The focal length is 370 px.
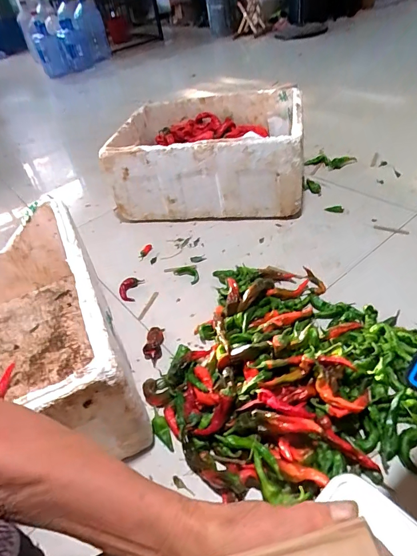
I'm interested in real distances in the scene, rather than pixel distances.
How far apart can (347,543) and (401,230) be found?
1001mm

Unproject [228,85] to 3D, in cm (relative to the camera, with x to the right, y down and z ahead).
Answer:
(12.8, -125.2, 240.2)

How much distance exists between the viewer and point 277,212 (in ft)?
3.75

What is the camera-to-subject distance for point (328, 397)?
614 millimetres

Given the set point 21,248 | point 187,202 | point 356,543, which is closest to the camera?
point 356,543

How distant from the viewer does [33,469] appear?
0.872 ft

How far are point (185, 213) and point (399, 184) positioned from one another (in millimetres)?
729

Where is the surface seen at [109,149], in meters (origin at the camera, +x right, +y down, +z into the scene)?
(-0.293, -0.383, 1.100)

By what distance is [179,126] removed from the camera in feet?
4.69

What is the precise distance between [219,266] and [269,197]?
0.28 metres

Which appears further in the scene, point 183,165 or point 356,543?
point 183,165

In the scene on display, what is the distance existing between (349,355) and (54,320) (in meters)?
0.70

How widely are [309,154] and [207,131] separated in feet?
1.53

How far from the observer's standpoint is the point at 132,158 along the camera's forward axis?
1110 mm

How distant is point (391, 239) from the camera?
103.6cm

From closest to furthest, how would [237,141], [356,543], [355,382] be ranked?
[356,543], [355,382], [237,141]

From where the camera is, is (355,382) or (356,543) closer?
(356,543)

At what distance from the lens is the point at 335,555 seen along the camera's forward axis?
21.7 cm

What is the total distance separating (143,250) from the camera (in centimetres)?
110.4

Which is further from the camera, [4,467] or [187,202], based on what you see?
[187,202]

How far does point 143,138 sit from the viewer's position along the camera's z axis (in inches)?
54.87

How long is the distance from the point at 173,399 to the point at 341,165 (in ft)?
3.61

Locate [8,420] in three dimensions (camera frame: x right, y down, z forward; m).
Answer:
(-0.153, 0.110, 0.283)
